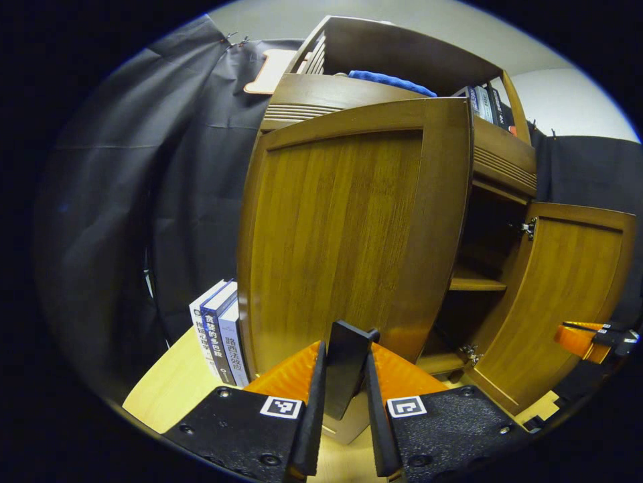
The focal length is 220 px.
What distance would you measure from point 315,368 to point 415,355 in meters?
0.065

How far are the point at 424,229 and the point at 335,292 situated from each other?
91mm

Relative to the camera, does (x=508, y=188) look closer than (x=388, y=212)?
No

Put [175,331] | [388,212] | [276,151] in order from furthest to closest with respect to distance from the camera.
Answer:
[175,331], [276,151], [388,212]

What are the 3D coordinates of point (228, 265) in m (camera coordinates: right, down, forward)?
(-0.333, 0.097, 0.712)

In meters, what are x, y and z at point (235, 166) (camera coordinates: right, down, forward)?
(-0.299, -0.288, 0.649)

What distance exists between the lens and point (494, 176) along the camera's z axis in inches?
10.82

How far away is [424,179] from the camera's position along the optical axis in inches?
4.29

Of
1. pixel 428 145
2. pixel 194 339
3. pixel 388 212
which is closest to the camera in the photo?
pixel 428 145

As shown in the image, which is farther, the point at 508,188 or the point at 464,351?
the point at 464,351

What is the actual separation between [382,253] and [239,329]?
358 millimetres

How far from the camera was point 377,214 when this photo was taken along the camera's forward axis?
0.138 meters

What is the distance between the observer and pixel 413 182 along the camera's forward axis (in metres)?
0.117

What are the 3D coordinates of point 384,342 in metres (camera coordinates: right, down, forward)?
(0.042, 0.080, 0.130)

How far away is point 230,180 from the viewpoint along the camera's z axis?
65.6cm

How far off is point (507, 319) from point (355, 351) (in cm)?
43.5

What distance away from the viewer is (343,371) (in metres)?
0.123

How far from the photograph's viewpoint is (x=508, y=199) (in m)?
0.303

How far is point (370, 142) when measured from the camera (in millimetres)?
140

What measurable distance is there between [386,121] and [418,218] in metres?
0.084

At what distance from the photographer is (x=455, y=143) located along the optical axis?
9.1 cm

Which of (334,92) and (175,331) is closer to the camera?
(334,92)

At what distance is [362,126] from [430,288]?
0.139 metres
